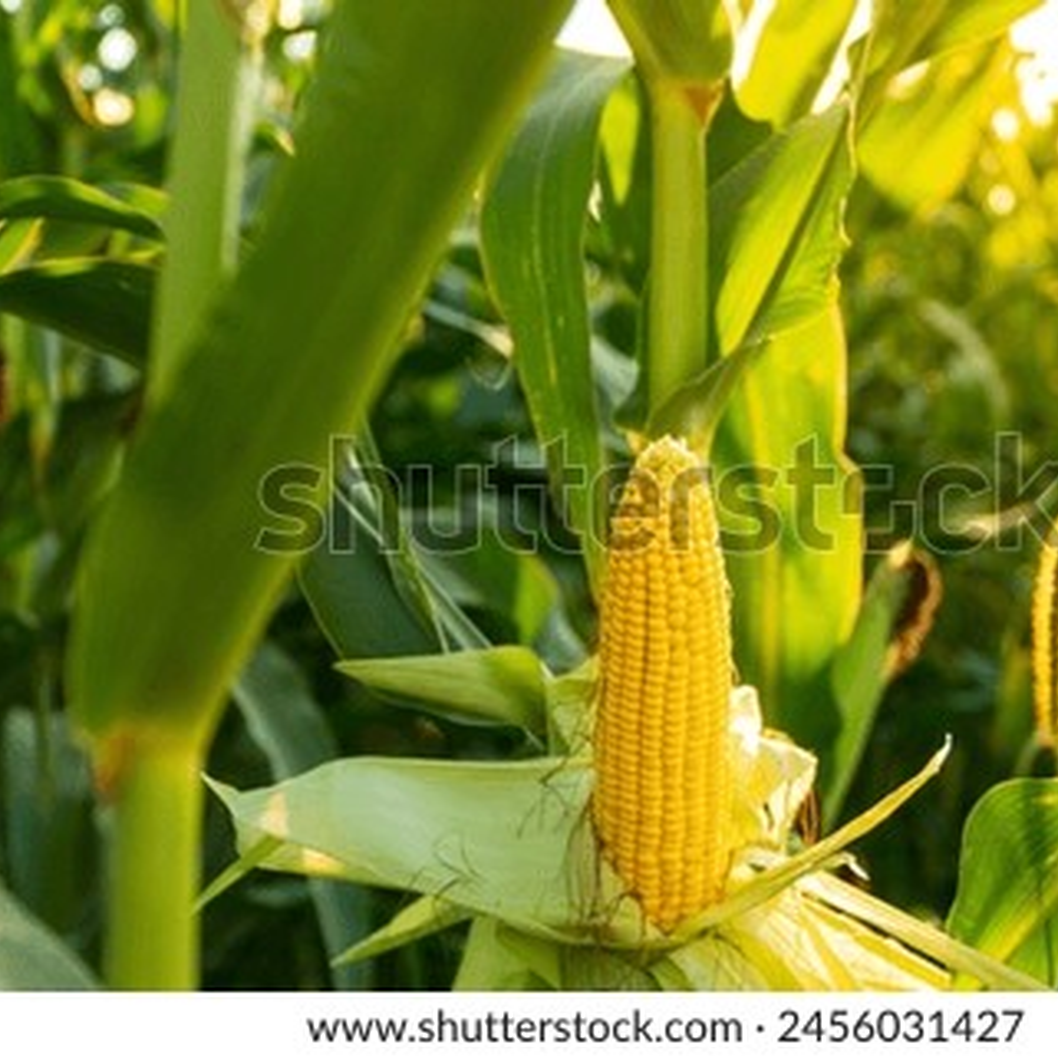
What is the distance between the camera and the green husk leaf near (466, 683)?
About 1.116 meters from the camera.
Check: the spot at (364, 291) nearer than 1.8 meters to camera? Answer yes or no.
yes
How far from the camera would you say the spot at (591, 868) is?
That's 1.066 meters.
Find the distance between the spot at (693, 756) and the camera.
Close to 1.043 meters.
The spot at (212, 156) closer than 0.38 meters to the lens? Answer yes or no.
no
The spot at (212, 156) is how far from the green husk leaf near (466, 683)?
Just about 0.292 meters.
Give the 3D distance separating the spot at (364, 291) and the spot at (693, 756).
I get 0.280 meters.
